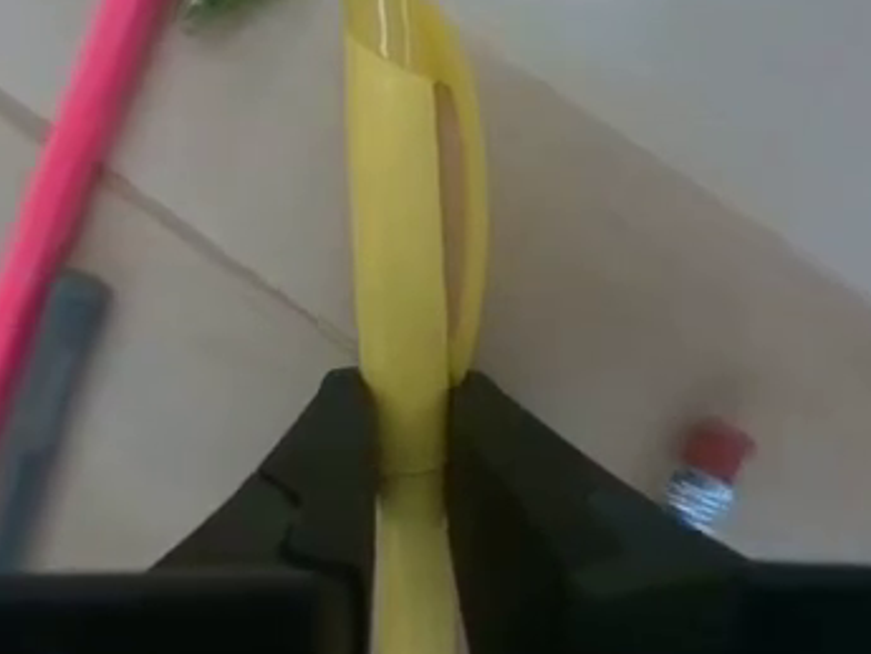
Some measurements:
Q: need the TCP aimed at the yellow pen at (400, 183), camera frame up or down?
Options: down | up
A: up
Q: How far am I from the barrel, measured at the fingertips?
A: 11 mm.
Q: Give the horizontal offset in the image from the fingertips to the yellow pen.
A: 1 mm left.
